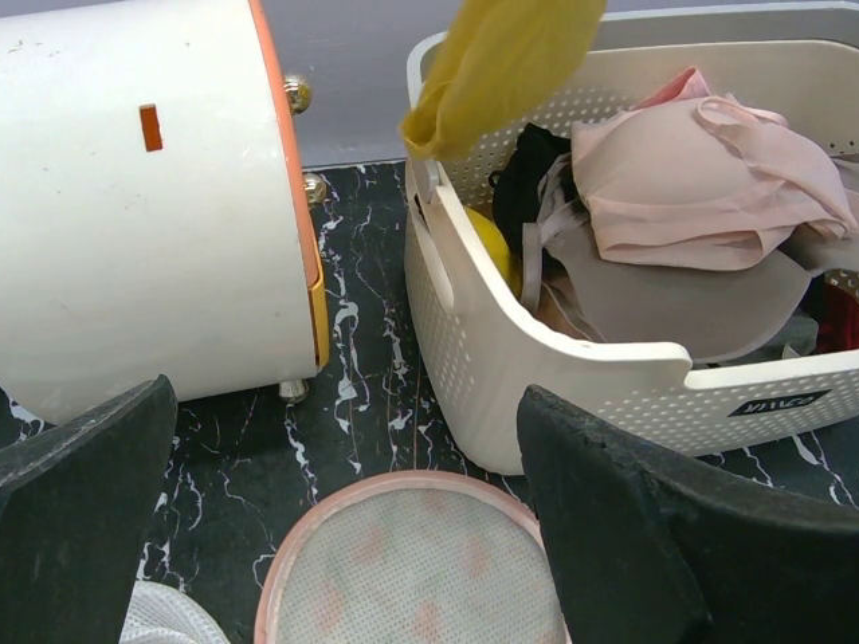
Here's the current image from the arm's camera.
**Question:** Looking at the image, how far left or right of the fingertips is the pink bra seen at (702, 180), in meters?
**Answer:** 0.216 m right

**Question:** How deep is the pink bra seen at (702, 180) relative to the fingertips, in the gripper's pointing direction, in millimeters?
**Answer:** 216 mm

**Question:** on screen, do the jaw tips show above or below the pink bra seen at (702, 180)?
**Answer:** below

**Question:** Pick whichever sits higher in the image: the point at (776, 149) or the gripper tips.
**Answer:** the point at (776, 149)

